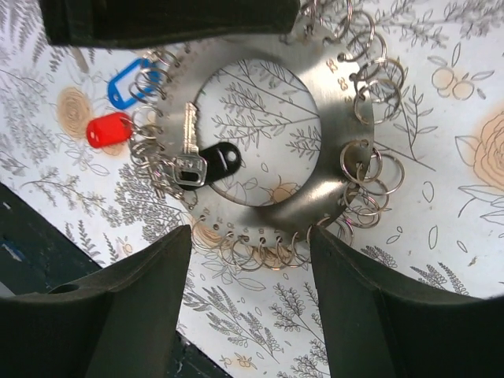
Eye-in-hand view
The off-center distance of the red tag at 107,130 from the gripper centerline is 4.1 inches to the left.
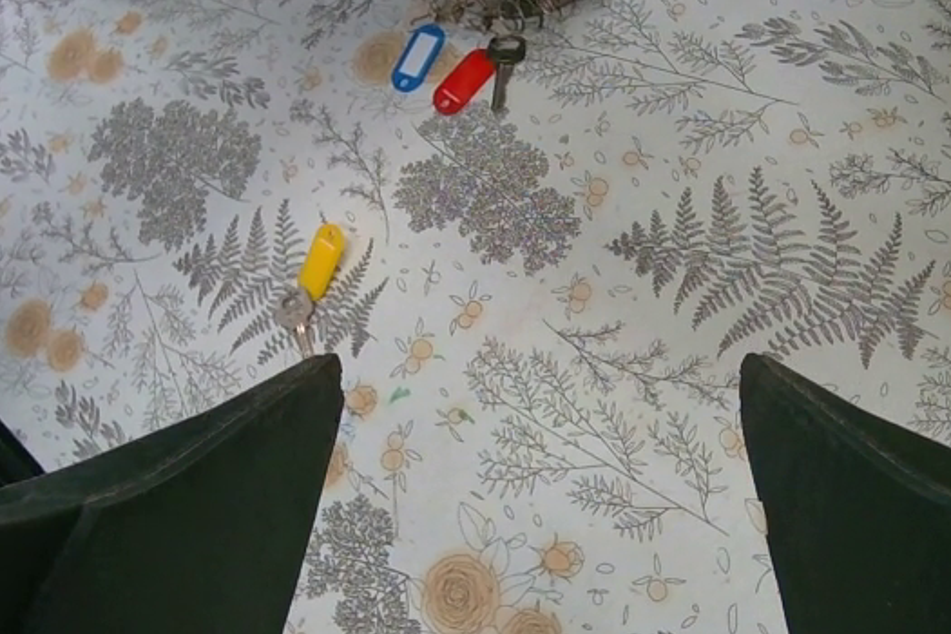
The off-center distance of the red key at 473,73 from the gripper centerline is 1.7 inches to the left.
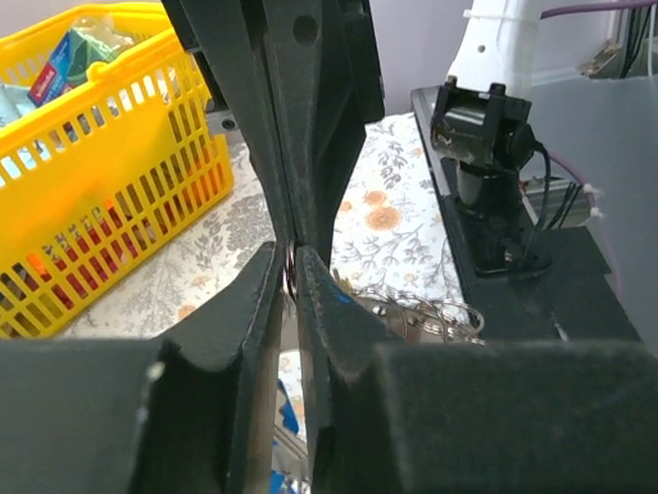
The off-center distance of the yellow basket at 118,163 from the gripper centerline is 7.3 inches to the left.
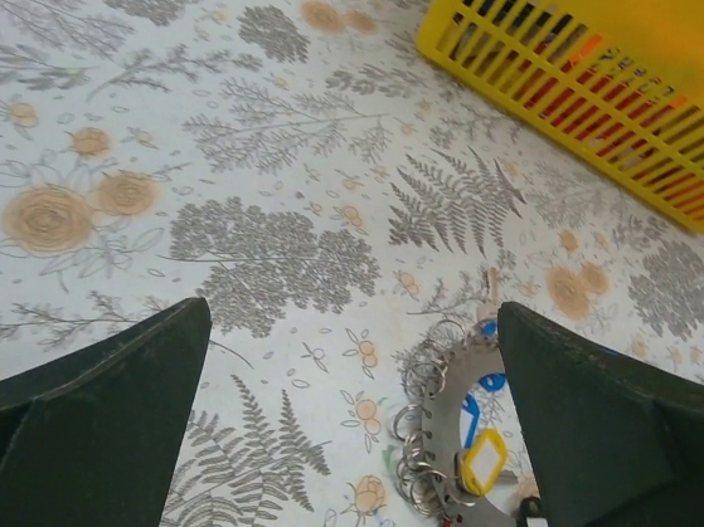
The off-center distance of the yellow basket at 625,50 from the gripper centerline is 8.4 inches to the right.
